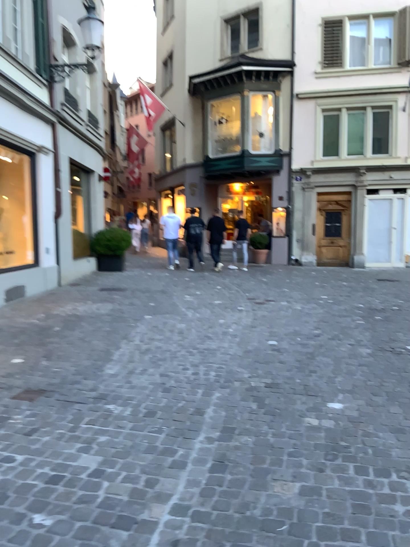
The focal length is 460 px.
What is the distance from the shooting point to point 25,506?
200 centimetres

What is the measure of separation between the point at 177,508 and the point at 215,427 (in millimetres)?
788

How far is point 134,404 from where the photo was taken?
311 cm

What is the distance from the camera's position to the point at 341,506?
1987 mm

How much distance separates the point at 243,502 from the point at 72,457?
3.10ft

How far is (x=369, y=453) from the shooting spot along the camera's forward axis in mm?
2412

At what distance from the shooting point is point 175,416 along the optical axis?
115 inches

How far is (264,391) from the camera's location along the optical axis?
3338 mm

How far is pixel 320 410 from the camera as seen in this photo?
297 cm

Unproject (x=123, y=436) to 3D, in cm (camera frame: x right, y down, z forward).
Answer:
(-47, 98, 265)

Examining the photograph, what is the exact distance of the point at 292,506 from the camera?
2000mm

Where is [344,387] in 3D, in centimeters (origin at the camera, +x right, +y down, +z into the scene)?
(104, 89, 338)

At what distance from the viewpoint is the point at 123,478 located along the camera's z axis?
2.22m

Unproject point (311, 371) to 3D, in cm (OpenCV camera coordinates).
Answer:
(88, 86, 374)

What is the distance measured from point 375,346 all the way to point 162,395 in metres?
2.30
